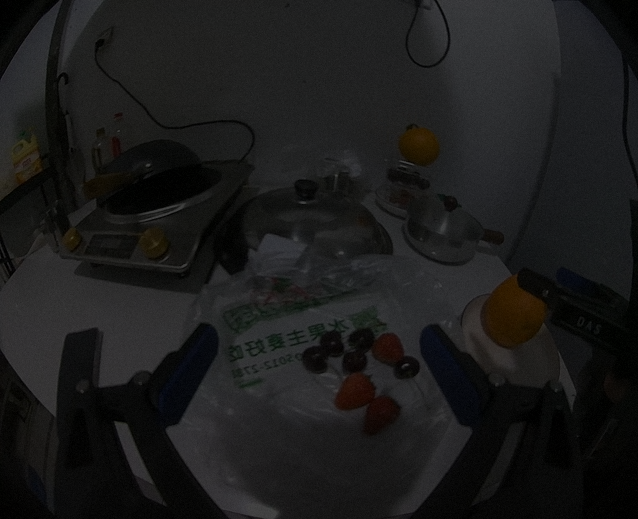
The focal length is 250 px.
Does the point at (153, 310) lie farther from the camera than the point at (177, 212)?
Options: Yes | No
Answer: No
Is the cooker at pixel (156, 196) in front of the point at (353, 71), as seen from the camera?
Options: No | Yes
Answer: Yes
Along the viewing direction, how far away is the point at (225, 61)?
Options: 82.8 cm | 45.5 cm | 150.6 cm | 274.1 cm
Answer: 45.5 cm
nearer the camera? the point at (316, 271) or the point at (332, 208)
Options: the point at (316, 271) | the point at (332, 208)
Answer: the point at (316, 271)
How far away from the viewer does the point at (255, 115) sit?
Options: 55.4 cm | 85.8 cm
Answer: 55.4 cm
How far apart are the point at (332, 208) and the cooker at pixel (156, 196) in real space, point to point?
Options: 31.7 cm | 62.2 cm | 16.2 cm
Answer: 31.7 cm
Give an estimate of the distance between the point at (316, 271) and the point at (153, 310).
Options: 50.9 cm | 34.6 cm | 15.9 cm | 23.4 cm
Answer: 23.4 cm
